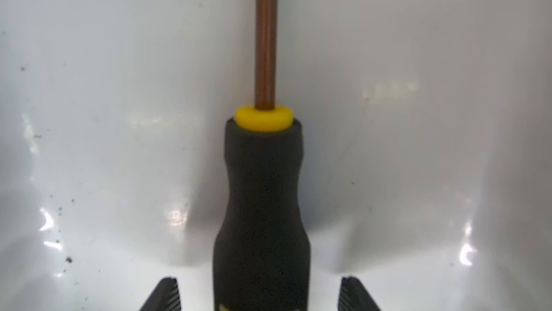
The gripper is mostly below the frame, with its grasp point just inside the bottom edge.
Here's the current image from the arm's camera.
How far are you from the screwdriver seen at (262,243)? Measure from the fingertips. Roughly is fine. Roughly 1in
